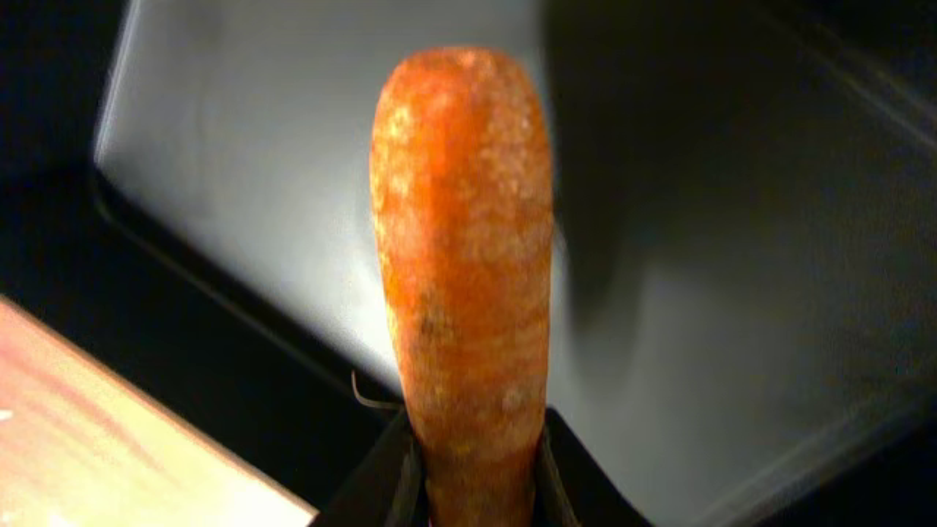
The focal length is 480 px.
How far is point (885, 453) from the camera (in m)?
0.135
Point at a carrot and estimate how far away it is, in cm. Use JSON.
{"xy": [460, 145], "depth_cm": 6.9}
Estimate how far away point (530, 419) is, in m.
0.078
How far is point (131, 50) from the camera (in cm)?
14.7
